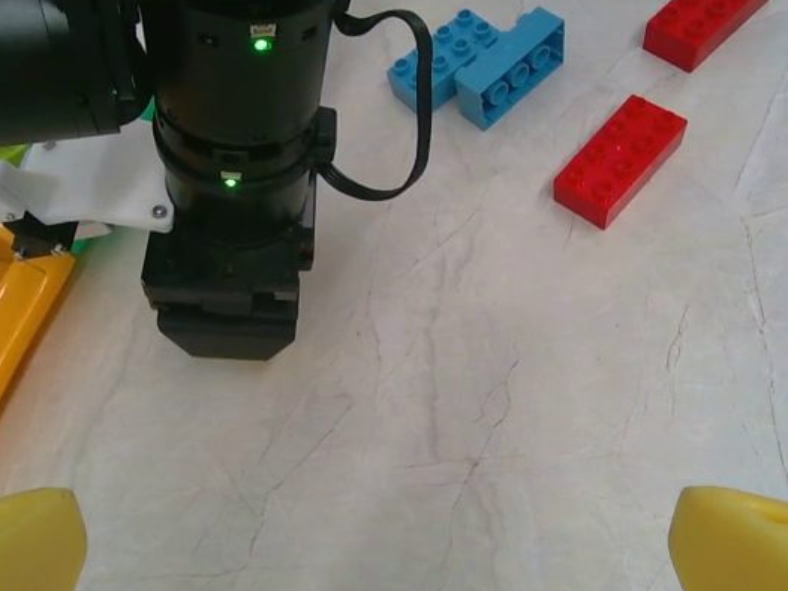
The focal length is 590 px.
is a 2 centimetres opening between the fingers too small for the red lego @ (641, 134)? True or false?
true

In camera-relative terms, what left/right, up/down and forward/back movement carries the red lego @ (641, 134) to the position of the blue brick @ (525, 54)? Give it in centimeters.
left: 5.2, then up: 4.8, then forward: 2.3

